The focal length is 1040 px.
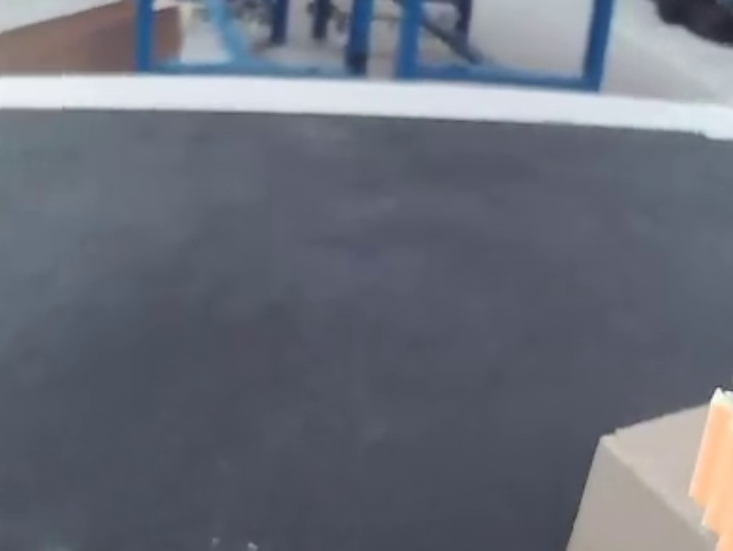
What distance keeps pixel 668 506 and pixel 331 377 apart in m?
0.26

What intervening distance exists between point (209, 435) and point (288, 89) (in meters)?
0.63

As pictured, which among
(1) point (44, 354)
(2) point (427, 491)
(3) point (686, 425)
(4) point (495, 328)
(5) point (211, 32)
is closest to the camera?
(3) point (686, 425)

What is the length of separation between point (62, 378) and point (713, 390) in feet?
1.24

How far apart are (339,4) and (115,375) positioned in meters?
4.39

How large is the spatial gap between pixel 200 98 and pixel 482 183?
0.31m

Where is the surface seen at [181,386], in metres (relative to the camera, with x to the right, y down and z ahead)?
(-0.097, 0.059, 0.538)

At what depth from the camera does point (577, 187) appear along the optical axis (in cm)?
89.8

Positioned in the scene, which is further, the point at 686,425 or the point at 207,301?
the point at 207,301

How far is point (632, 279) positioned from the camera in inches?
28.82

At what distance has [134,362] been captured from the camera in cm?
55.4

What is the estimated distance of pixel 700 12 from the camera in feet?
18.55

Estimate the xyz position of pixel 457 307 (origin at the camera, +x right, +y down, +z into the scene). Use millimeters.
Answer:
(58, 20, 658)

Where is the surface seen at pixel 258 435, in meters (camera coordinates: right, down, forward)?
(-0.053, 0.079, 0.509)

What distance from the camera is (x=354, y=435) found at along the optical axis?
519 mm

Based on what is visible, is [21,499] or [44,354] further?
[44,354]

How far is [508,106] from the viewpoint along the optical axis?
3.640 ft

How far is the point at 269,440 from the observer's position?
0.51m

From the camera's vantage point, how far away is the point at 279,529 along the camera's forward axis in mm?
444

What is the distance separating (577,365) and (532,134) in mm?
461

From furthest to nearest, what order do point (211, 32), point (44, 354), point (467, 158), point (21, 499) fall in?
point (211, 32)
point (467, 158)
point (44, 354)
point (21, 499)

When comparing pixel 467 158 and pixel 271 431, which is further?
pixel 467 158

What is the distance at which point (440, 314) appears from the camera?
648 mm
